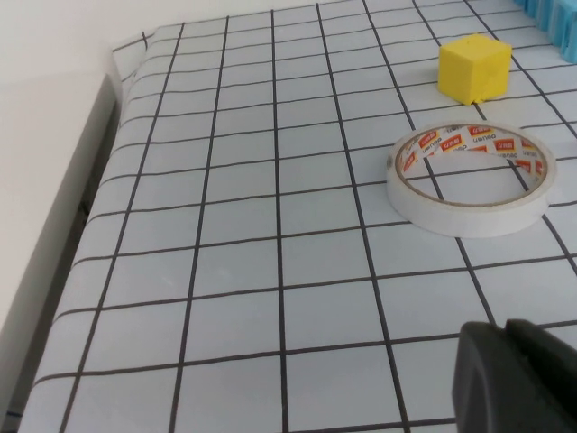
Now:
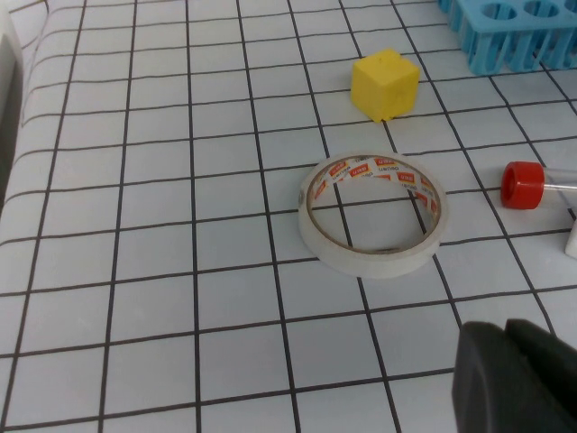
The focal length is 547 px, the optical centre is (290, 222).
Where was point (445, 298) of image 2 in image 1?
[561, 254]
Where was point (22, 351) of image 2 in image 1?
[105, 305]
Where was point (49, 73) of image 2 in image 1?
[145, 87]
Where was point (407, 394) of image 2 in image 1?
hidden
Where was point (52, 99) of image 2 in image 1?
[147, 106]
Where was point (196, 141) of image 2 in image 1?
[280, 130]
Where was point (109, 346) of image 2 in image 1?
[191, 301]
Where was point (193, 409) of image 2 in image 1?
[277, 357]
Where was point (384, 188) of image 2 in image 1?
[480, 159]
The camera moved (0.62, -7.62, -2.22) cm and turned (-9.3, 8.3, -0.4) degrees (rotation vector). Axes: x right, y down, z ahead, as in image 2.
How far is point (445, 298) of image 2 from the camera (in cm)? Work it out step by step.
Match in image 1: (561, 254)
Lens distortion: small
Without the rotation = (561, 254) rotated by (9.3, -8.3, 0.4) degrees = (469, 167)
Shift in y = 167 − 298 = -131 px
Pixels from centre = 167 − 222 = -55 px
Depth = (focal length × move down − pixels from centre × move ahead) ÷ shift = (547 × (-7.62) − (-55) × (-2.22)) ÷ (-131) = (-4168.14 − 122.1) ÷ (-131) = -4290.24 ÷ (-131) = 32.7 cm
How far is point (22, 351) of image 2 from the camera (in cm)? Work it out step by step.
Match in image 1: (105, 305)
Lens distortion: small
Without the rotation = (105, 305) rotated by (9.3, -8.3, 0.4) degrees = (14, 216)
Shift in y = 216 − 351 = -135 px
Pixels from centre = 216 − 222 = -6 px
Depth = (focal length × move down − pixels from centre × move ahead) ÷ shift = (547 × (-7.62) − (-6) × (-2.22)) ÷ (-135) = (-4168.14 − 13.32) ÷ (-135) = -4181.46 ÷ (-135) = 31.0 cm
